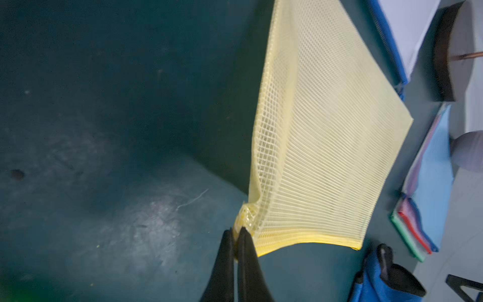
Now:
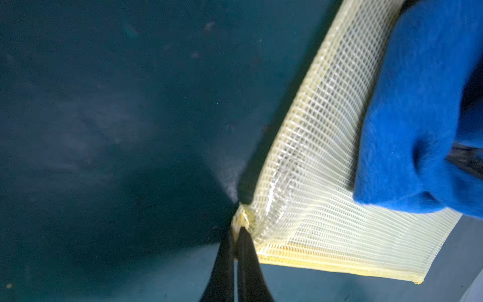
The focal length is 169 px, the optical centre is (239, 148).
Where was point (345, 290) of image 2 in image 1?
[294, 291]
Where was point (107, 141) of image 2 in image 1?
[172, 167]
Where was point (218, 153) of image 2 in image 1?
[224, 179]
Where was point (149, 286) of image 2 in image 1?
[168, 263]
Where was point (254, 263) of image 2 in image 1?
on the gripper
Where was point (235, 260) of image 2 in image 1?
on the gripper
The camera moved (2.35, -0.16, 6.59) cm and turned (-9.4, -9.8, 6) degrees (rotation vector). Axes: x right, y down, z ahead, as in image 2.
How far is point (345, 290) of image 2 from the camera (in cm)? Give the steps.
Match in image 1: (294, 291)
Lens distortion: small, but non-square pixels can throw off triangulation
Depth by eye ≈ 16.5 cm
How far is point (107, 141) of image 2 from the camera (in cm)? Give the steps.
Match in image 1: (172, 167)
Lens distortion: small
Without the rotation = (172, 167) rotated by (9.4, 9.8, -6) degrees = (205, 144)
Shift in x = 205 - 107 = 98 px
Pixels from centre = 205 - 239 = -34 px
Depth = (focal length · move right - pixels from centre · move ahead) / shift = (169 · 2.35 - (-34) · 6.59) / 98 = (397.15 - (-224.06)) / 98 = 621.21 / 98 = 6.3 cm
